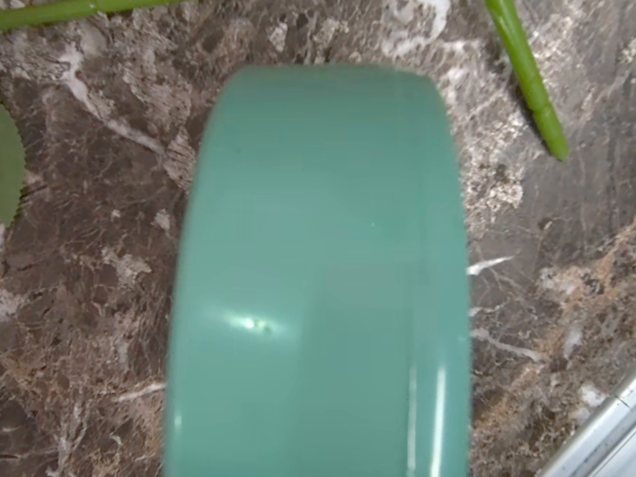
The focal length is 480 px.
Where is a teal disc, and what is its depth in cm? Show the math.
Location: (319, 312)
Opposite edges: (167, 373), (470, 380)
Size in pixels = √((470 − 167)² + (380 − 373)²) = 303 px
Actual size ≈ 3.7 cm
Distance = focal length × actual size ÷ size in pixels = 480 × 3.7 ÷ 303 = 5.9 cm
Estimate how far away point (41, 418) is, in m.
0.216
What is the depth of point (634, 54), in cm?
15.5
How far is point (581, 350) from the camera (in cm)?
19.7
